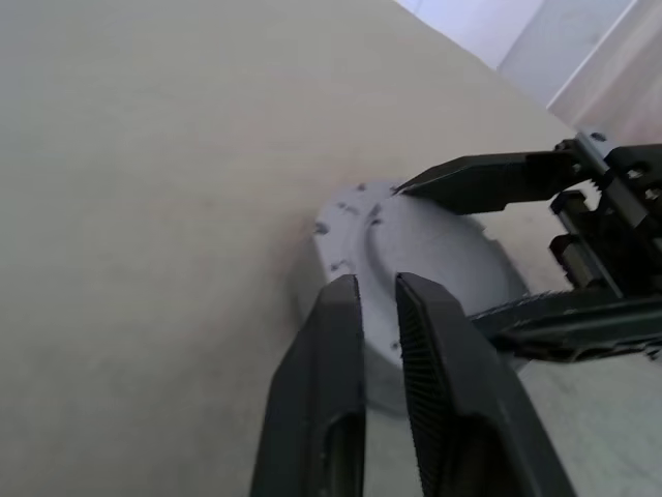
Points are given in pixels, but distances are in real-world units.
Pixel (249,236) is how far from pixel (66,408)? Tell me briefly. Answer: Around 8.8 cm, point to point.
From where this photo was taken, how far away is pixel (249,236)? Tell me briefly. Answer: That's 17.0 cm.
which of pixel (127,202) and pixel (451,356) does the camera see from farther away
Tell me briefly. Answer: Looks like pixel (127,202).
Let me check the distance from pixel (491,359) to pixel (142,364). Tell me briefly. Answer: I get 9.9 cm.
